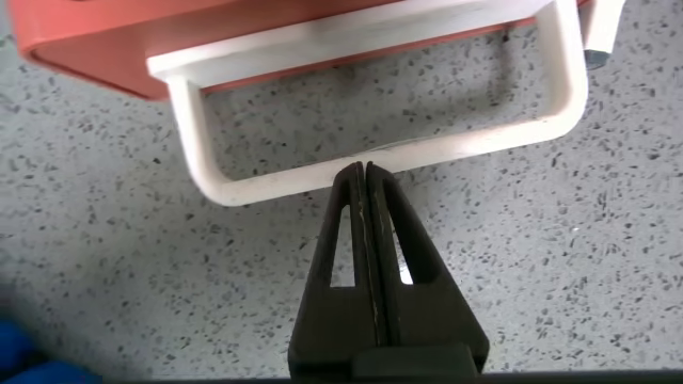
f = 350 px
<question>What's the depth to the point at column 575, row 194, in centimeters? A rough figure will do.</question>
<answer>approximately 17 cm</answer>
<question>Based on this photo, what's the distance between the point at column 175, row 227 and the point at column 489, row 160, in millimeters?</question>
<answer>approximately 158 mm</answer>
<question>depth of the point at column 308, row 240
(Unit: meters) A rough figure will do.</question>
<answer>approximately 0.17 m</answer>
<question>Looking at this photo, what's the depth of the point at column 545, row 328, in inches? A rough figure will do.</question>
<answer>approximately 7 in</answer>
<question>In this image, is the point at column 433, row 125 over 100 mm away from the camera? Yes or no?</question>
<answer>yes</answer>
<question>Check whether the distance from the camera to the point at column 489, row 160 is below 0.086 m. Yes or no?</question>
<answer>no</answer>
